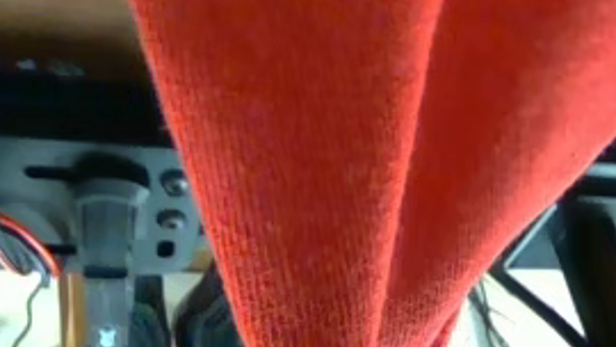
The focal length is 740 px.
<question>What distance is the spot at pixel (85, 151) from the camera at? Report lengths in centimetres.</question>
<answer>21.5</answer>
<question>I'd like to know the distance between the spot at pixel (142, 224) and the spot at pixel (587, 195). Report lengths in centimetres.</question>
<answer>15.9</answer>
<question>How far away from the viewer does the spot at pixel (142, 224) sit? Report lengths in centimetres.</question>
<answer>24.8</answer>
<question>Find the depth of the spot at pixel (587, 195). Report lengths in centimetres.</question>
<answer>26.7</answer>
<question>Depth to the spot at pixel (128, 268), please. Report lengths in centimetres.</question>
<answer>24.9</answer>
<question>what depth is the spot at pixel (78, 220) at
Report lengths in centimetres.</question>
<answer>24.0</answer>
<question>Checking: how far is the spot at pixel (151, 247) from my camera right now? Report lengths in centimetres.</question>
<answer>25.6</answer>
